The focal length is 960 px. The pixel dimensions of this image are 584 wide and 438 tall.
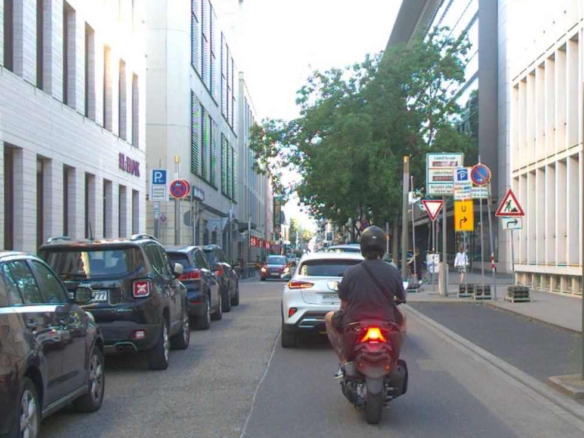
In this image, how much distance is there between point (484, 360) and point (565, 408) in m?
4.22

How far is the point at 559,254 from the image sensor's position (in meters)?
28.4

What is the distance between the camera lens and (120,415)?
936cm

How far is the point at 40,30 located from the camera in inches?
962

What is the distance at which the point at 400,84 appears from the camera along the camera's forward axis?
5238 cm

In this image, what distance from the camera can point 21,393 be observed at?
22.0 ft

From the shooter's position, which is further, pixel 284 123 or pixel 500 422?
pixel 284 123

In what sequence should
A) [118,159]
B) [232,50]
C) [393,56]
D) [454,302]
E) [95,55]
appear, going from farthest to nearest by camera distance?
[232,50] → [393,56] → [118,159] → [95,55] → [454,302]

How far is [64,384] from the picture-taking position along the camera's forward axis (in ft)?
26.0

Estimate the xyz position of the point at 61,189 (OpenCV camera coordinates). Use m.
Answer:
(-5.83, -0.71, 25.05)

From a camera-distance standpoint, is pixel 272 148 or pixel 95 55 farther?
pixel 272 148

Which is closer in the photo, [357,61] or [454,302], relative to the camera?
[454,302]

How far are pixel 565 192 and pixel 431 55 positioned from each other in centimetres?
2188

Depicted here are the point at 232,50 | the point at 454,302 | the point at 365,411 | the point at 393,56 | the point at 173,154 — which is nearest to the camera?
the point at 365,411

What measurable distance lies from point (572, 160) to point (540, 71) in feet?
16.3

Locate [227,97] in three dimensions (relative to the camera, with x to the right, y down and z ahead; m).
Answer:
(-4.90, -8.91, 75.04)

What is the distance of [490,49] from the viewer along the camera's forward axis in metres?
55.7

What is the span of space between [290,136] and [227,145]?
21.3 metres

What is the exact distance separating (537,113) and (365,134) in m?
16.9

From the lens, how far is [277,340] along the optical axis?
55.4ft

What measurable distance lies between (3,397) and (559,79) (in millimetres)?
24732

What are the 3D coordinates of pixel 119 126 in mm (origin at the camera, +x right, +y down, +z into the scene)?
(-5677, -2897, 32534)

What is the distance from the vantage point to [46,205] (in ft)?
80.0
